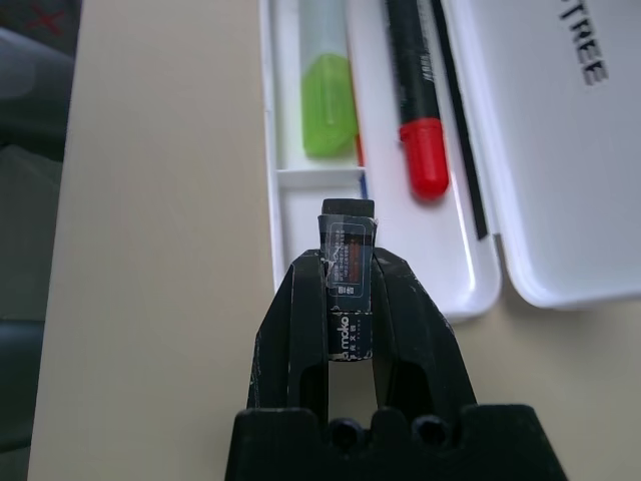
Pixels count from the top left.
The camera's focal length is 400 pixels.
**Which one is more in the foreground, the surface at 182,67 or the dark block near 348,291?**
The dark block near 348,291

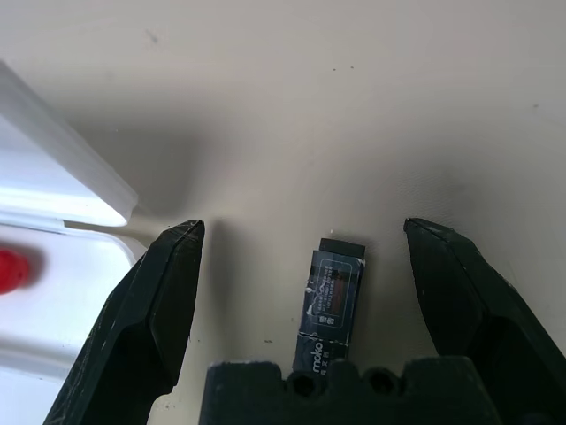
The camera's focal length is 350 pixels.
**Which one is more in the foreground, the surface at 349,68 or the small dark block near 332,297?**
The small dark block near 332,297

